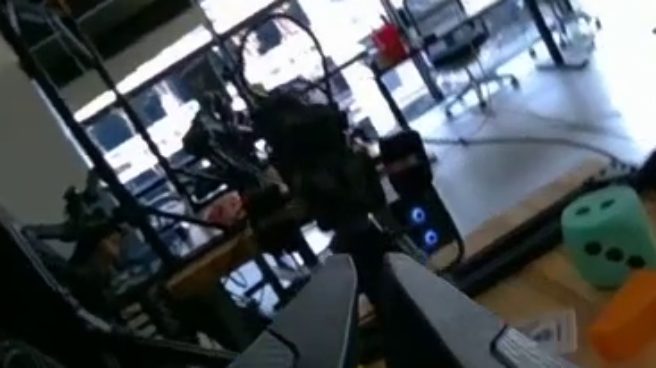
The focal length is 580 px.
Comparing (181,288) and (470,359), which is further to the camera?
(181,288)

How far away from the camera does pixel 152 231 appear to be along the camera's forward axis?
2.357 m

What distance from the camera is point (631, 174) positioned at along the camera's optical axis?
78.2 centimetres

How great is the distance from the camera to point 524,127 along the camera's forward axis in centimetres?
411.1

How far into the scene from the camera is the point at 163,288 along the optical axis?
2035 mm

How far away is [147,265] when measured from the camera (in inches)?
92.03

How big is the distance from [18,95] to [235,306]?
7.537ft

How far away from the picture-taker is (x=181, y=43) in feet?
14.782

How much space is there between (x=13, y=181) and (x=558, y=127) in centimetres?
340.1

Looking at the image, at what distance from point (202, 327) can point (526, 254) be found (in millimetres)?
1489

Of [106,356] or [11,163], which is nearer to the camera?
[106,356]

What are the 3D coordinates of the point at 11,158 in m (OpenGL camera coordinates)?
(-1.901, 0.156, -3.490)

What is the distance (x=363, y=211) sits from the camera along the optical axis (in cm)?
52.5

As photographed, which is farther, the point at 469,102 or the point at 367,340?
the point at 469,102

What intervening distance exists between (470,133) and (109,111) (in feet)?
8.633

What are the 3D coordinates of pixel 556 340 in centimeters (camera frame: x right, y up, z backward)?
(23.2, -15.9, -59.2)

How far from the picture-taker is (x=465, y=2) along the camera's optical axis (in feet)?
15.206
